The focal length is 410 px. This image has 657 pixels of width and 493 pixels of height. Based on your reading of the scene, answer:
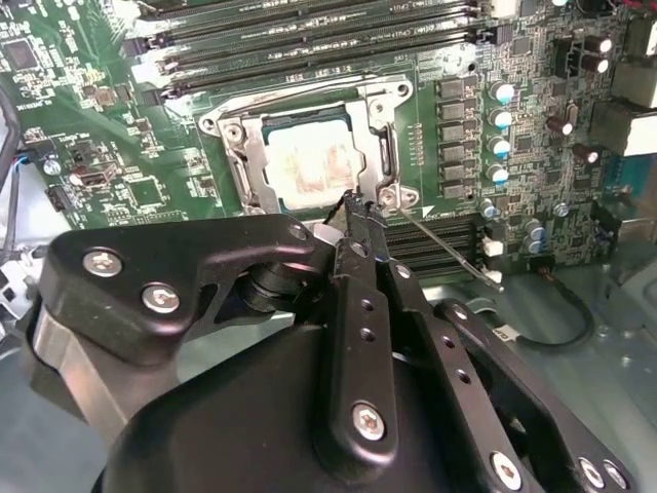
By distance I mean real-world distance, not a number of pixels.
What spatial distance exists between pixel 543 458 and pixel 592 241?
19.0cm

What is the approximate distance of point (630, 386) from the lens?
0.176 metres

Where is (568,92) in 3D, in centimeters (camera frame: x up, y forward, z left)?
(7.1, 18.9, -11.3)

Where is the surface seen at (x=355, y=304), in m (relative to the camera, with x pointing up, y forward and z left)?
(-0.013, 0.090, -0.006)

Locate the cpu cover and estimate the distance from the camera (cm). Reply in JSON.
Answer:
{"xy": [382, 135], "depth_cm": 19.9}

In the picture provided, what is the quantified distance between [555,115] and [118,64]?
206 mm

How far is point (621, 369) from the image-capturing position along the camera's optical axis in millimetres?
183

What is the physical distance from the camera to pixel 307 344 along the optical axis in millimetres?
82

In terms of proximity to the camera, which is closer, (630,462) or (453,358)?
(453,358)

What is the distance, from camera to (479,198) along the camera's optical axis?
0.219 meters

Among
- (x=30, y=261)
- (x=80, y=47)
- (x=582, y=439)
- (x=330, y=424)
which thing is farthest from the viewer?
(x=30, y=261)

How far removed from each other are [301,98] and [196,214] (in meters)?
0.086

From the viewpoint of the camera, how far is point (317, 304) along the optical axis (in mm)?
105

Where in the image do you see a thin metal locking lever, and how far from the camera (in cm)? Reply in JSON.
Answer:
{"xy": [458, 259], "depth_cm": 23.3}

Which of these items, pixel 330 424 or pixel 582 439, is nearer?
pixel 330 424

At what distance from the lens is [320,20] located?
0.172 metres

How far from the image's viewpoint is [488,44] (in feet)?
0.585

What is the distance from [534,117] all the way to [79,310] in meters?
0.205

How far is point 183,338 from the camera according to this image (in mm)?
69
